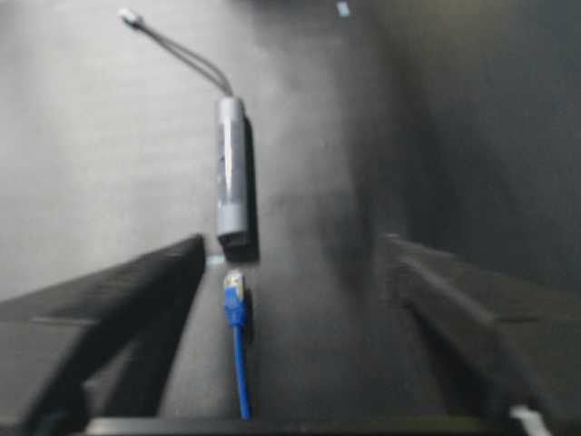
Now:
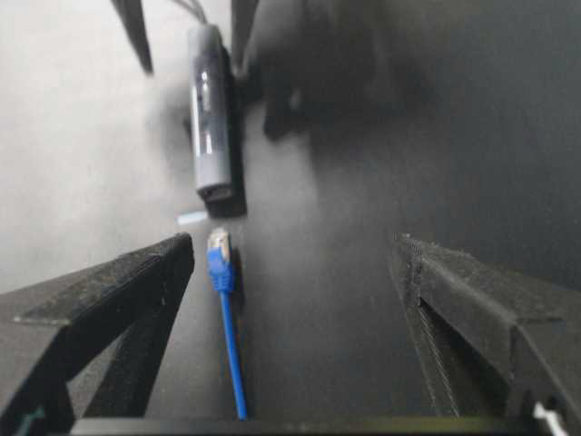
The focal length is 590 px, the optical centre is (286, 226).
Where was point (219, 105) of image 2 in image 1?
[240, 165]
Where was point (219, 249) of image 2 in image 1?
[234, 287]
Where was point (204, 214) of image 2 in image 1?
[222, 258]
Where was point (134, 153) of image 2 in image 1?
[163, 203]
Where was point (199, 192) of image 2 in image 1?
[218, 238]
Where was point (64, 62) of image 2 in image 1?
[104, 122]
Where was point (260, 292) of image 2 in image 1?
[268, 328]
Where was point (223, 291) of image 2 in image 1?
[236, 324]
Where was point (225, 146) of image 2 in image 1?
[244, 200]
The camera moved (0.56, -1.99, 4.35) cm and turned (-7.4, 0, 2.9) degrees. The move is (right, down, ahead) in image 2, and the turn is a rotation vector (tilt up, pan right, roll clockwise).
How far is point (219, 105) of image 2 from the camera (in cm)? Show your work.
Same point in image 1: (240, 165)
Lens distortion: small
Corrected for the turn = (240, 165) rotated by (7.4, 0, -2.9) degrees = (234, 89)
Shift in y = 89 - 105 = -16 px
Pixels from centre = 89 - 226 = -137 px
Depth = (focal length * move down - pixels from centre * move ahead) / shift = (590 * (-1.99) - (-137) * 4.35) / (-16) = (-1174.1 - (-595.95)) / (-16) = -578.15 / (-16) = 36.1 cm
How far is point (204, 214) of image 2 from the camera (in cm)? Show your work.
Same point in image 1: (222, 258)
Lens distortion: small
Corrected for the turn = (222, 258) rotated by (7.4, 0, -2.9) degrees = (222, 185)
Shift in y = 185 - 214 = -29 px
Pixels from centre = 185 - 226 = -41 px
Depth = (focal length * move down - pixels from centre * move ahead) / shift = (590 * (-1.99) - (-41) * 4.35) / (-29) = (-1174.1 - (-178.35)) / (-29) = -995.75 / (-29) = 34.3 cm
